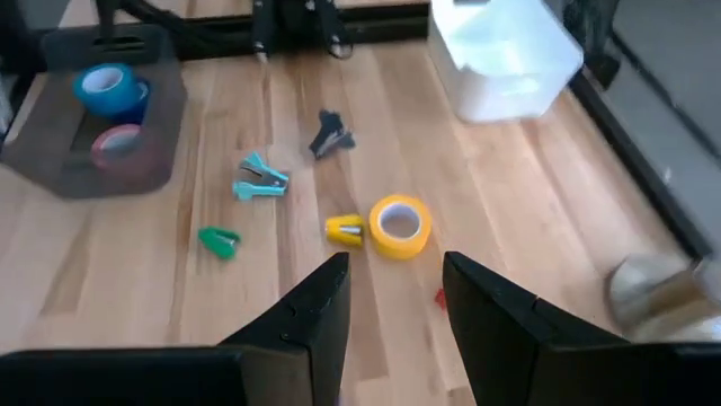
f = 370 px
> Suppose the blue tape roll at (x=106, y=88) and the yellow tape roll at (x=403, y=208) trade spots. Would the blue tape roll at (x=106, y=88) then be the one farther right in the image?
Yes
> If I put my fingers on the left side of the blue tape roll at (x=106, y=88), from the camera's view, are they between the blue tape roll at (x=106, y=88) and the yellow tape roll at (x=403, y=208)?
No
> Should the camera pan right to bring the white bin at (x=507, y=55) to the centre of the shot?
Yes
